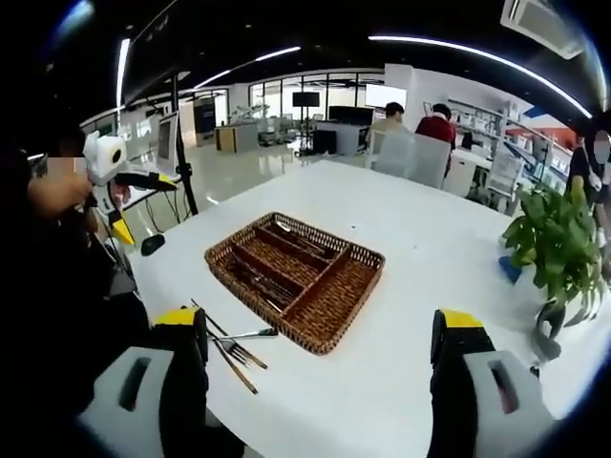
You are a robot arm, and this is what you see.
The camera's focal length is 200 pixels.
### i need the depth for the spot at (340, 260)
443 millimetres

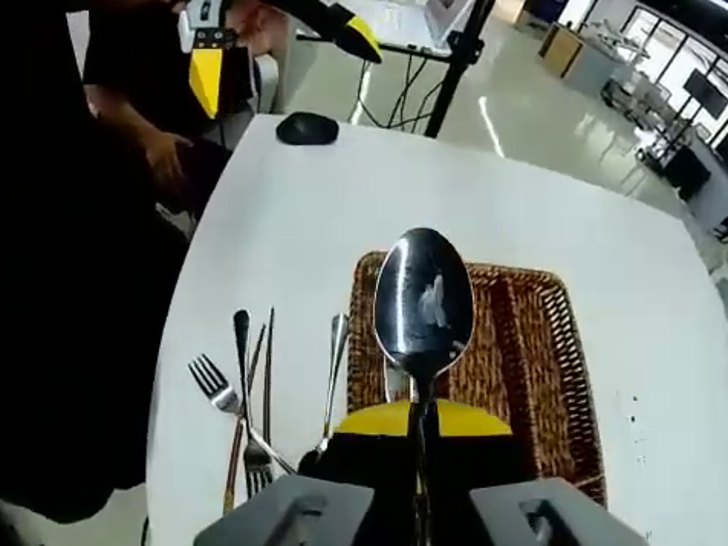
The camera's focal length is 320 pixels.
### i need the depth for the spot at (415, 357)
132 millimetres

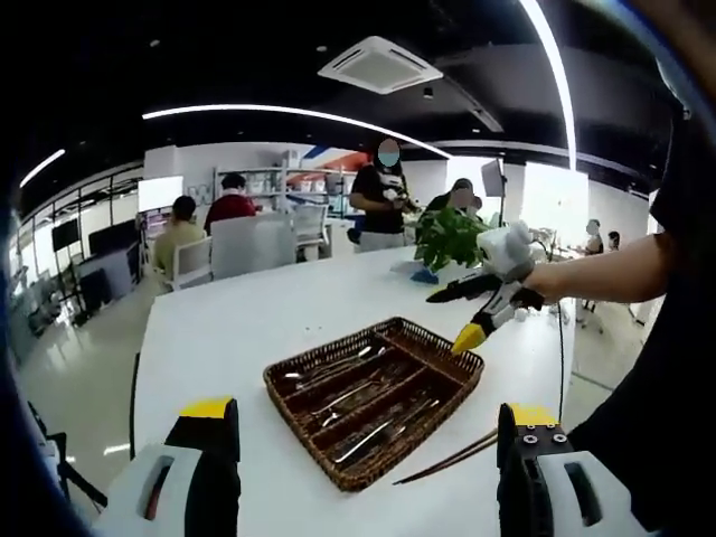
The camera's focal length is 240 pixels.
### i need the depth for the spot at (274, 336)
541 millimetres

